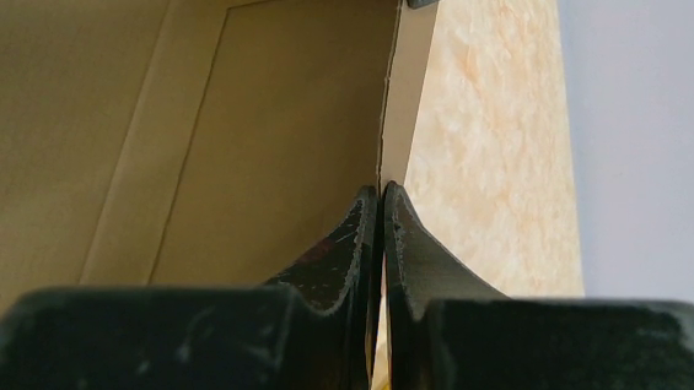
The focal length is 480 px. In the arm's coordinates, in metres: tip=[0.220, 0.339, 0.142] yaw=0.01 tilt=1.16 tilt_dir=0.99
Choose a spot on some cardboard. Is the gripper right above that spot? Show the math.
Cardboard: at (198, 118)
Spot straight below the gripper: (220, 175)
Gap right in the picture ≈ 0.007 m (measured parallel to the ground, though from here the point appears left of the landing spot)
Gap up in the picture ≈ 0.025 m
Picture right, in the arm's axes = (cos(yaw), sin(yaw)) = (cos(0.01), sin(0.01)) = (1.000, 0.010)
Picture up, in the arm's axes = (-sin(yaw), cos(yaw)) = (-0.010, 1.000)
Move = gap right × picture right + gap up × picture up = 0.007 × (1.000, 0.010) + 0.025 × (-0.010, 1.000) = (0.007, 0.025) m
Goal = tip + move = (0.220, 0.339) + (0.007, 0.025) = (0.227, 0.364) m
Distance to move = √(0.007² + 0.025²) = 0.026 m
Lined up (within 0.02 m)? 0.026 ≥ 0.02, so no
